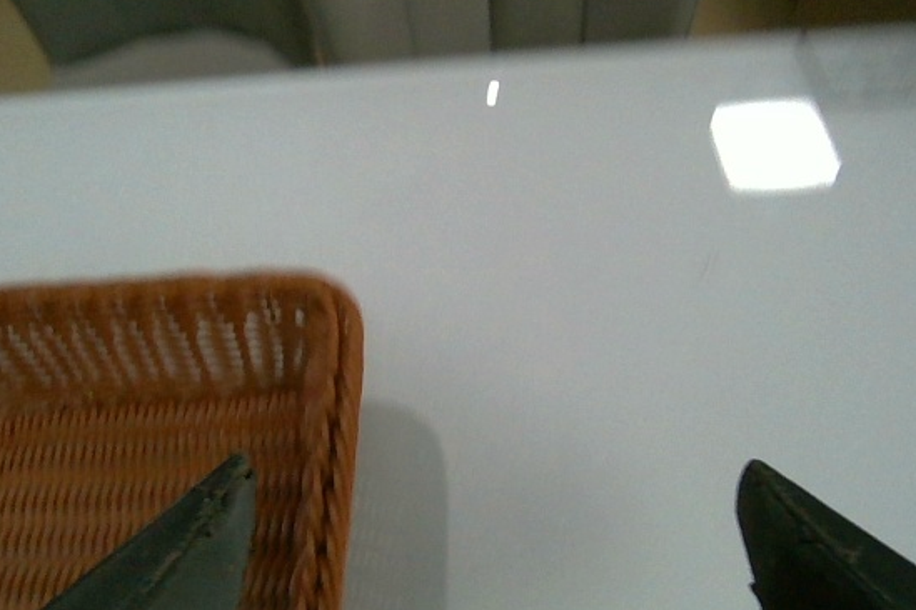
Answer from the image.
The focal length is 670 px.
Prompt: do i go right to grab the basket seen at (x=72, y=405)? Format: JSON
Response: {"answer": false}

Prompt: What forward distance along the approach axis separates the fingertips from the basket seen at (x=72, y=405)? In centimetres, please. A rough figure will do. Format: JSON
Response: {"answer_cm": 20}

